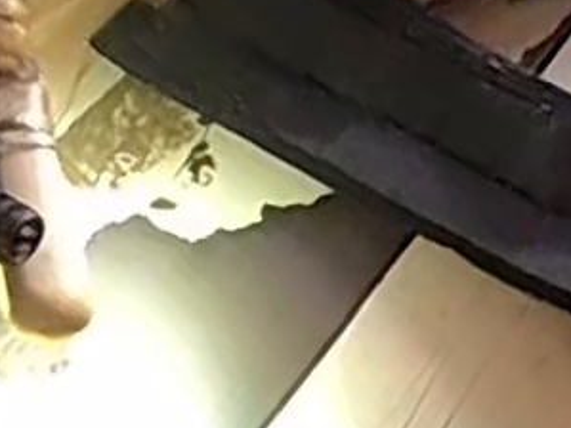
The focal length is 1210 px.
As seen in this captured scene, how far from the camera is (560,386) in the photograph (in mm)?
358

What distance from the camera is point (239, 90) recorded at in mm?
424

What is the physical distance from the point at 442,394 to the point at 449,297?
0.034 meters

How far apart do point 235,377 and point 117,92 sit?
4.71 inches

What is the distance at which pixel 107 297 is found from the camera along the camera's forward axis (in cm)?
38.7

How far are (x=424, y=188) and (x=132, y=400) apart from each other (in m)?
0.114

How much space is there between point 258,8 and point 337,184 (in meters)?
0.078

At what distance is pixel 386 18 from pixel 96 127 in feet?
0.351

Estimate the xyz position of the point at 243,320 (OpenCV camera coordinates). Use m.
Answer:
(-0.013, 0.033, 0.381)

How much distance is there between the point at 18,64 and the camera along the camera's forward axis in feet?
0.951

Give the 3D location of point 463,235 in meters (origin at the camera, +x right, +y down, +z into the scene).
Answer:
(0.056, 0.007, 0.379)

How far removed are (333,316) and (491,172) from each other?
0.232ft

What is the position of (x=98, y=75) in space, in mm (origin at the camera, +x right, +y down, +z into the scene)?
(-65, -49, 436)

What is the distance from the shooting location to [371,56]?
16.46 inches

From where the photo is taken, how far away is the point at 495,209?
38.3cm

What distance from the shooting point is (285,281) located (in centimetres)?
38.8

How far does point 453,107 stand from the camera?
402mm

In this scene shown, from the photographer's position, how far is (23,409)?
366 mm
